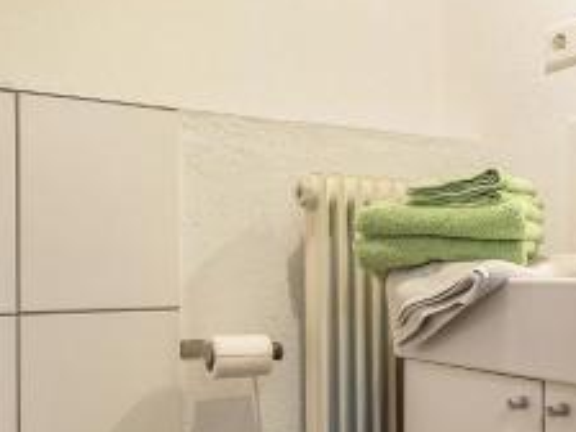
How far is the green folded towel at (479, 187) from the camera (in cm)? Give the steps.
Endpoints: (406, 196), (529, 183)
Real size ≈ 18.1 cm
Size in the image = √((529 - 406)² + (196 - 183)²) = 124 px
Focal length ≈ 690 px
Depth = focal length × real size / size in the image = 690 × 18.1 / 124 = 100.7 cm
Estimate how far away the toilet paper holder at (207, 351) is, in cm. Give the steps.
Endpoints: (179, 349), (284, 351)
Real size ≈ 17.1 cm
Size in the image = √((284 - 179)² + (351 - 349)²) = 105 px
Depth = focal length × real size / size in the image = 690 × 17.1 / 105 = 112.4 cm
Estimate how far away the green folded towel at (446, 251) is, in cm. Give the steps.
Endpoints: (356, 252), (534, 258)
Real size ≈ 25.6 cm
Size in the image = √((534 - 356)² + (258 - 252)²) = 178 px
Depth = focal length × real size / size in the image = 690 × 25.6 / 178 = 99.2 cm
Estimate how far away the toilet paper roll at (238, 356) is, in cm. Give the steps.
Endpoints: (209, 360), (276, 358)
Real size ≈ 10.3 cm
Size in the image = √((276 - 209)² + (360 - 358)²) = 67 px
Depth = focal length × real size / size in the image = 690 × 10.3 / 67 = 106.1 cm
